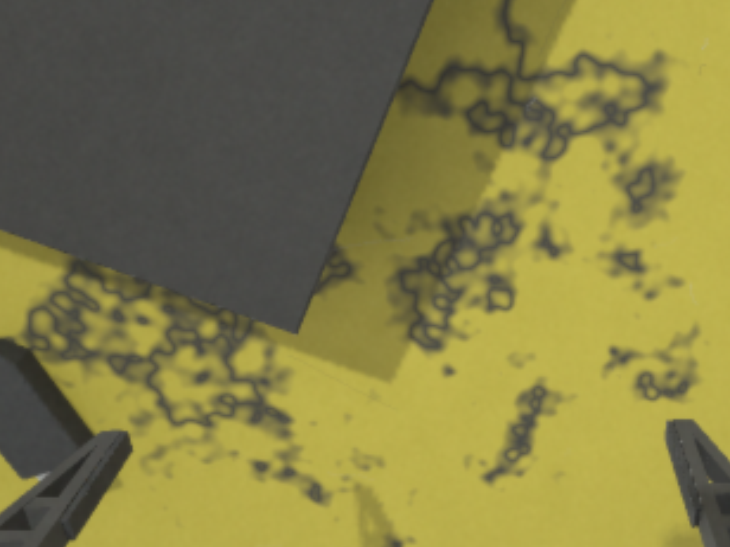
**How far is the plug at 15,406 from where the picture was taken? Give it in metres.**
0.233

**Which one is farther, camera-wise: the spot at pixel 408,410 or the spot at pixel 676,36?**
spot at pixel 408,410

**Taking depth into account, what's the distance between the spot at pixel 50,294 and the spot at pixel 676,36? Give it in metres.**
0.171

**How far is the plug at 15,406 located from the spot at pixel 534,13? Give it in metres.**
0.169

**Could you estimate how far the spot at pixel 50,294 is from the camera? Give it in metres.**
0.227

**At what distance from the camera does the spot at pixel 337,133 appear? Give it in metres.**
0.156

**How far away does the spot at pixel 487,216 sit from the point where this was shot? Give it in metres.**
0.205

